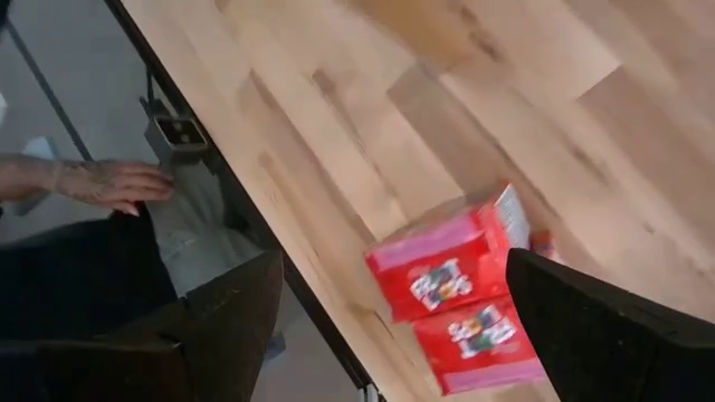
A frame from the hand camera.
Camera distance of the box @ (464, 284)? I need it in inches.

about 6.7 in

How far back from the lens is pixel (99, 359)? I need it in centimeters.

about 4.2 cm

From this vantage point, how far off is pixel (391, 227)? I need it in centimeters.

about 31.8 cm

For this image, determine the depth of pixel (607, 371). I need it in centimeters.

about 6.8 cm

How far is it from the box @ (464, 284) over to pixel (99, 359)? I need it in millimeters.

about 150 mm

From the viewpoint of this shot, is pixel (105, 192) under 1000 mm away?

yep

